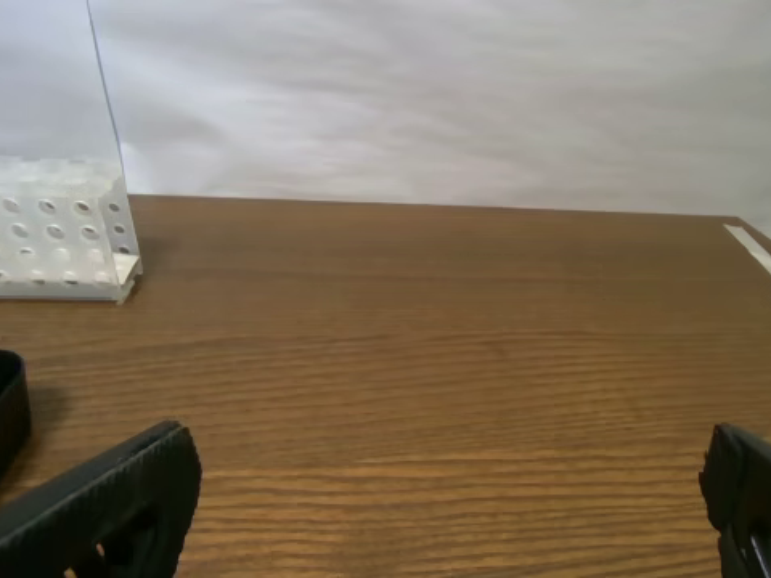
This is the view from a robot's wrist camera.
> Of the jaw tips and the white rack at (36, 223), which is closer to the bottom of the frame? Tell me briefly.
The jaw tips are closer to the bottom edge than the white rack at (36, 223).
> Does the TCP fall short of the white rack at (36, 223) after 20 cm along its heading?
yes
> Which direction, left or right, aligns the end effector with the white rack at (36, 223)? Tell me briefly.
Left for the white rack at (36, 223).
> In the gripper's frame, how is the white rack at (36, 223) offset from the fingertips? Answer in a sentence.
It's 29.8 cm left, 5.8 cm down and 27.0 cm forward in the gripper's frame.
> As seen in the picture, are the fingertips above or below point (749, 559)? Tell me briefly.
The fingertips appear above point (749, 559) in the picture.
